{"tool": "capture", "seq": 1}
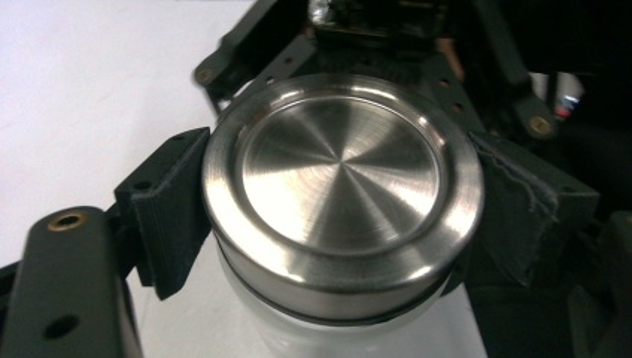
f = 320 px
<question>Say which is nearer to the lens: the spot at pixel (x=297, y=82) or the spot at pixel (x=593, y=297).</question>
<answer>Pretty sure it's the spot at pixel (x=593, y=297).</answer>
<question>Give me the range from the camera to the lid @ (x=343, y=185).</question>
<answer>Looks like 8.3 cm.</answer>
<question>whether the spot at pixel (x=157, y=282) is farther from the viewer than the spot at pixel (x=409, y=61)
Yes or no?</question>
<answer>No</answer>
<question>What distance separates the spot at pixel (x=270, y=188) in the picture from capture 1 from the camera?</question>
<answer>8.3 cm, roughly.</answer>
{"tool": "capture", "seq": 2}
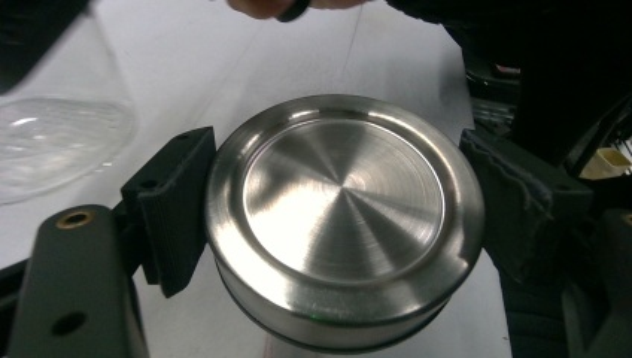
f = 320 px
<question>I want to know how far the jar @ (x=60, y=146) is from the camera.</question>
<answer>21.0 cm or so.</answer>
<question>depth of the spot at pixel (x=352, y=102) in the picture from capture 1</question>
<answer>Estimated at 9.5 cm.</answer>
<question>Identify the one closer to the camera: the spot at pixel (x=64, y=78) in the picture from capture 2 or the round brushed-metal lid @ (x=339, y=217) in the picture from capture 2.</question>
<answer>The round brushed-metal lid @ (x=339, y=217) in the picture from capture 2 is closer to the camera.</answer>
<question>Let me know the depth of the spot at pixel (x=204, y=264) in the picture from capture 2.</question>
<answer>The camera is 16.5 cm from the spot at pixel (x=204, y=264) in the picture from capture 2.</answer>
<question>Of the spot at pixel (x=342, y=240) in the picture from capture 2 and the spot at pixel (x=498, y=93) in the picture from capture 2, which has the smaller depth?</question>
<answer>the spot at pixel (x=342, y=240) in the picture from capture 2</answer>
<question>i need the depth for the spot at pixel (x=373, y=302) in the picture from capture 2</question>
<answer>Depth: 6.9 cm.</answer>
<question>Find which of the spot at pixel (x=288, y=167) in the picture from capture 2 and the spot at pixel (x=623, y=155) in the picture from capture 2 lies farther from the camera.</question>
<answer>The spot at pixel (x=623, y=155) in the picture from capture 2, by depth.</answer>
